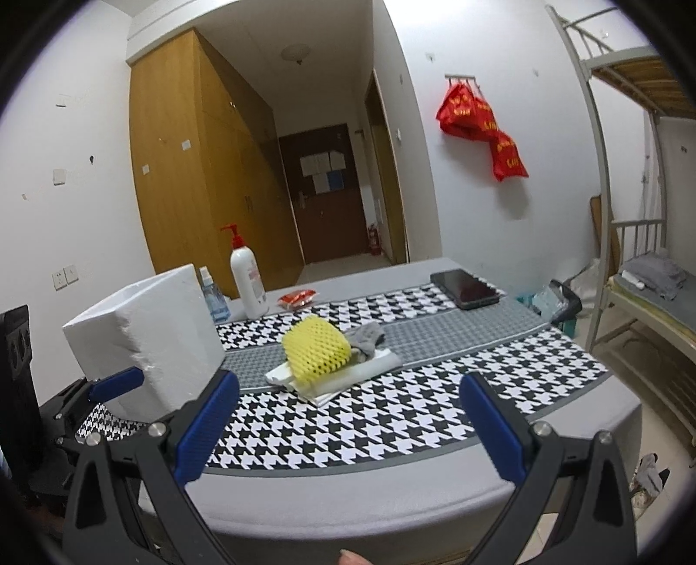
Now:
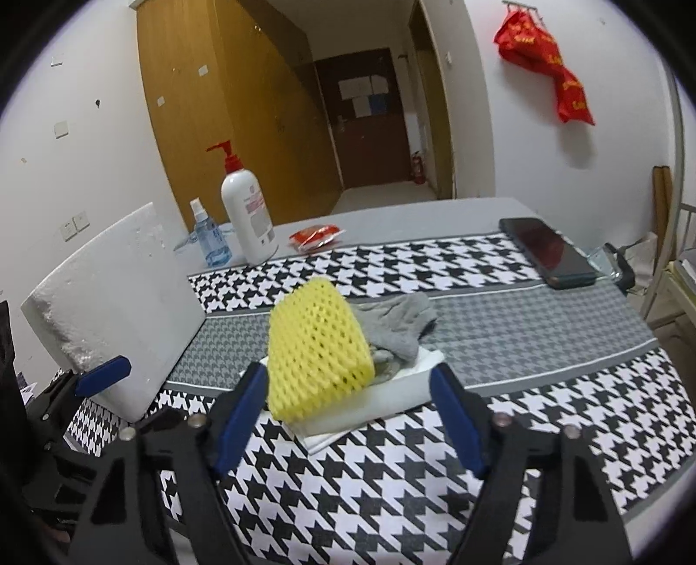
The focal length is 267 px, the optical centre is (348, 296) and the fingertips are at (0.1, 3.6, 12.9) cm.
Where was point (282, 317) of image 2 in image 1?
[292, 335]
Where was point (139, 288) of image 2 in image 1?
[187, 322]
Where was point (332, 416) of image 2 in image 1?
[330, 382]
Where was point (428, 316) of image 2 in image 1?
[379, 332]
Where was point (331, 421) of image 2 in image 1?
[330, 384]
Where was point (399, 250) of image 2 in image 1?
[359, 303]
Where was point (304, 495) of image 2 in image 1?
[319, 427]
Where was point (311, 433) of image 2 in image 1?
[318, 393]
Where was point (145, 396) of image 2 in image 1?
[187, 398]
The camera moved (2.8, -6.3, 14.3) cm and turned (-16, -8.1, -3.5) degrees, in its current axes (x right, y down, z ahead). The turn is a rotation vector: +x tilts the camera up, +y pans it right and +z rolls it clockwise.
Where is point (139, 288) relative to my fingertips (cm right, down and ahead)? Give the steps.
Same point in image 1: (187, 322)
Lens distortion: too large to triangulate
Depth ~ 19.7 cm
Right of the camera ~ -20.0 cm
Down from the camera ~ -0.7 cm
From the fingertips = (right, down, depth) - fingertips = (-20.0, -0.7, 19.7) - (0.1, 3.6, 12.9) = (-20.1, -4.3, 6.8) cm
Would closing now pinch that exact spot? no
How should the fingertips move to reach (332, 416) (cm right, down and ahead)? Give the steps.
Same point in image 1: (330, 382)
Lens distortion: small
Without the rotation = (330, 382) rotated by (16, 8.1, 3.5) degrees = (365, 304)
Disparity in y = 304 - 416 = -112 px
Pixels from centre = 304 - 296 = 8 px
Depth = (focal length * move down - pixels from centre * move ahead) / disparity = (267 * (-6.3) - 8 * 14.3) / (-112) = (-1682.1 - 114.4) / (-112) = -1796.5 / (-112) = 16.0 cm
Right of the camera ~ -1.0 cm
Down from the camera ~ 7.8 cm
From the fingertips = (right, down, depth) - fingertips = (-1.0, 7.8, 16.0) - (0.1, 3.6, 12.9) = (-1.1, 4.2, 3.1) cm
Would closing now pinch that exact spot? no
